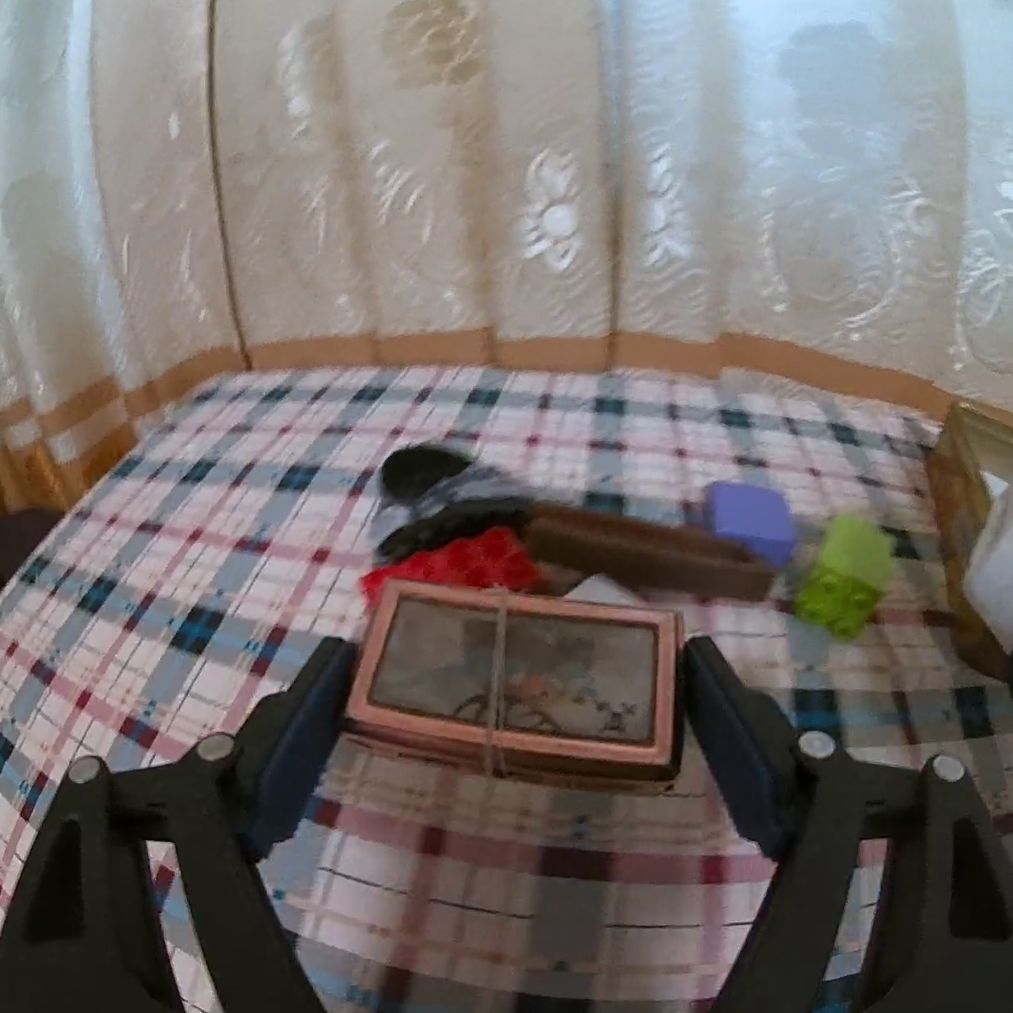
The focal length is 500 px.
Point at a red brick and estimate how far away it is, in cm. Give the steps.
Pixel: (464, 562)
Opposite edges: (365, 573), (529, 557)
Size in the image = sqrt((529 - 365)^2 + (573 - 557)^2) = 165 px
Physical size ≈ 6.2 cm
Depth = focal length * physical size / size in the image = 500 * 6.2 / 165 = 18.8 cm
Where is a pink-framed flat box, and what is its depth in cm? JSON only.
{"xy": [513, 657], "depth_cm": 10.5}
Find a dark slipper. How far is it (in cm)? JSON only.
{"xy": [431, 484], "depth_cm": 21.1}
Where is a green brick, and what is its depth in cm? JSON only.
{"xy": [847, 578], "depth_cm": 16.1}
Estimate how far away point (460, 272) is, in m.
0.334
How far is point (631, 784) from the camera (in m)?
0.094
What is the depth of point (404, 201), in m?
0.300
